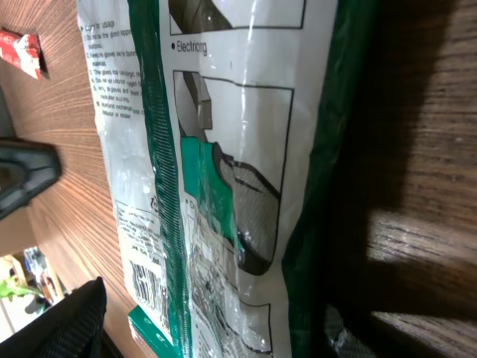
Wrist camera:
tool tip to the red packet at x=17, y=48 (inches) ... 11
